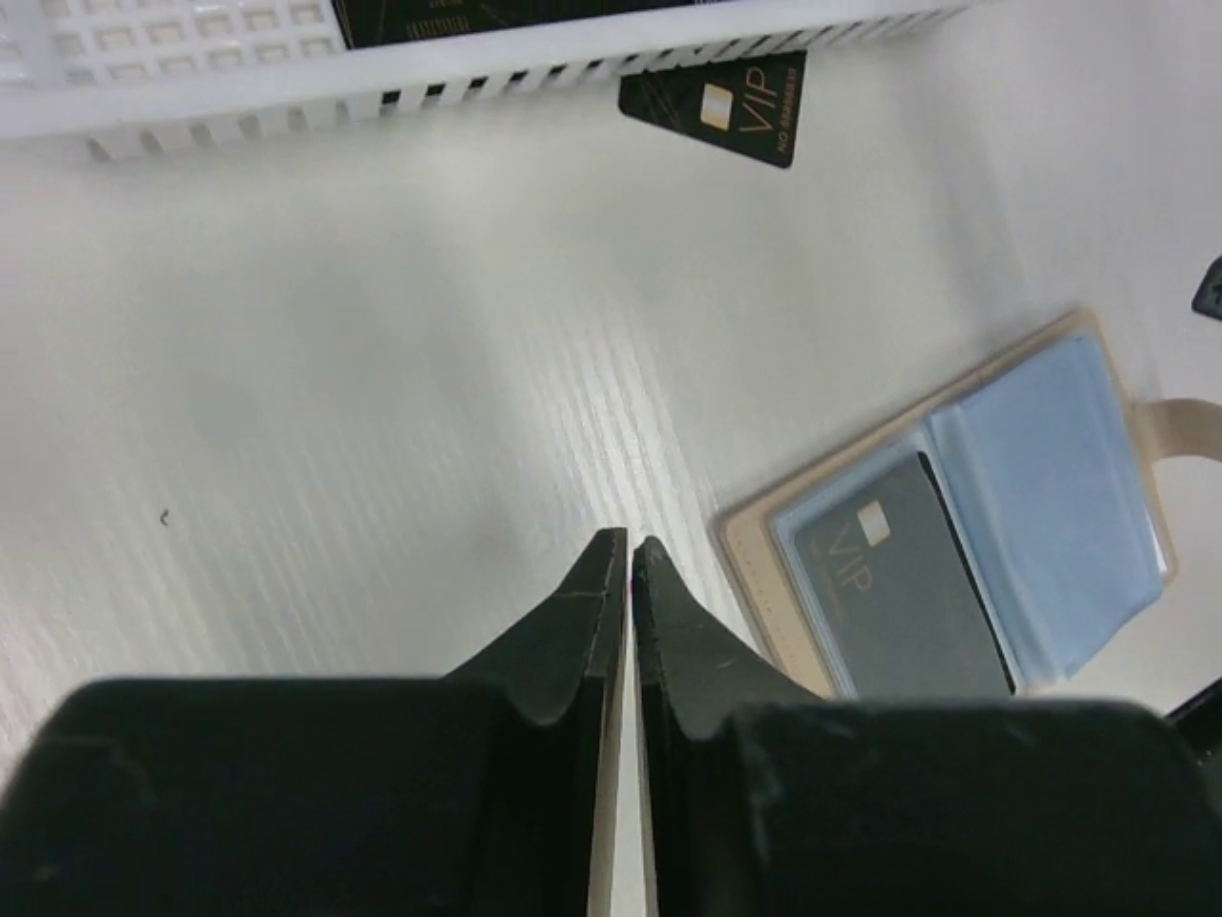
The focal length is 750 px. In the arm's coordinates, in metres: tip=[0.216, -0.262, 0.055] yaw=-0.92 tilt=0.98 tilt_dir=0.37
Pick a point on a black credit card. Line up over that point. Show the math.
Black credit card: at (884, 562)
Where the gripper would land: (567, 544)
Error right in the image ≈ 0.092 m
Error up in the image ≈ -0.007 m
Image right, in the arm's axes = (cos(yaw), sin(yaw)) = (cos(-0.92), sin(-0.92)) = (0.606, -0.796)
Image up, in the arm's axes = (-sin(yaw), cos(yaw)) = (0.796, 0.606)
Move = error right × image right + error up × image up = 0.092 × (0.606, -0.796) + (-0.007) × (0.796, 0.606) = (0.050, -0.077) m
New position = tip + move = (0.216, -0.262) + (0.050, -0.077) = (0.266, -0.339) m
Length of the move = √(0.050² + (-0.077)²) = 0.092 m
Lined up already (within 0.02 m)? 0.092 ≥ 0.02, so no
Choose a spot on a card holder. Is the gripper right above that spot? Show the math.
Card holder: at (1033, 449)
Where the gripper would land: (567, 544)
Error right in the image ≈ 0.151 m
Error up in the image ≈ 0.025 m
Image right, in the arm's axes = (cos(yaw), sin(yaw)) = (cos(-0.92), sin(-0.92)) = (0.606, -0.796)
Image up, in the arm's axes = (-sin(yaw), cos(yaw)) = (0.796, 0.606)
Move = error right × image right + error up × image up = 0.151 × (0.606, -0.796) + 0.025 × (0.796, 0.606) = (0.111, -0.105) m
New position = tip + move = (0.216, -0.262) + (0.111, -0.105) = (0.327, -0.367) m
Length of the move = √(0.111² + (-0.105)²) = 0.153 m
Lined up (within 0.02 m)? 0.153 ≥ 0.02, so no
